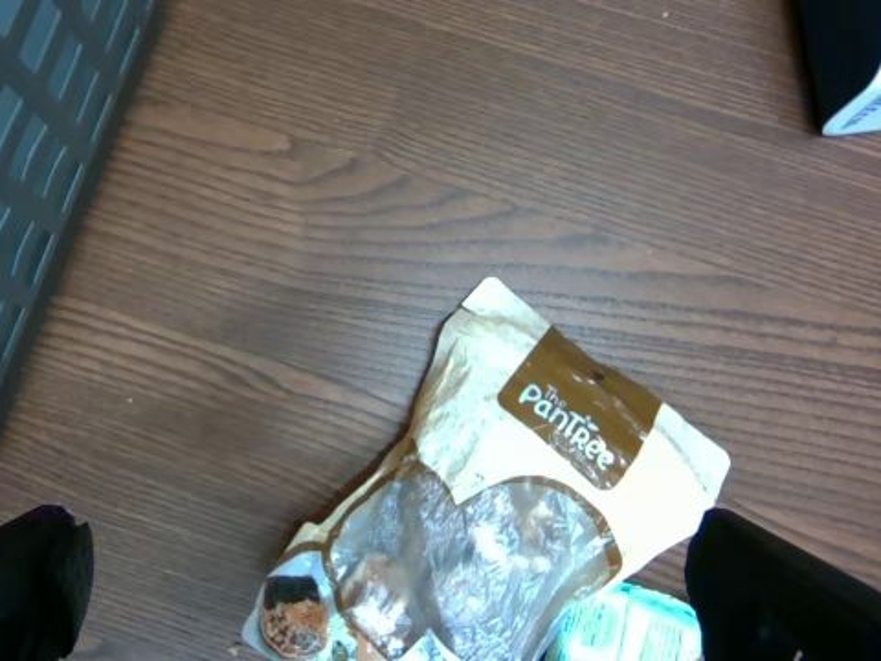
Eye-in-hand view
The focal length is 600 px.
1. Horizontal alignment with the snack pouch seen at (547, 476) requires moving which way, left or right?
right
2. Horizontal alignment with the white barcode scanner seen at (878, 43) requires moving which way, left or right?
right
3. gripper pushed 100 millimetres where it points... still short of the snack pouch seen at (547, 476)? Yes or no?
yes
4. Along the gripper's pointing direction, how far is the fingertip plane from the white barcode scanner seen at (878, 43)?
around 0.258 metres
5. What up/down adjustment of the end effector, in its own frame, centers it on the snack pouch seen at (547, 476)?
down 0.116 metres
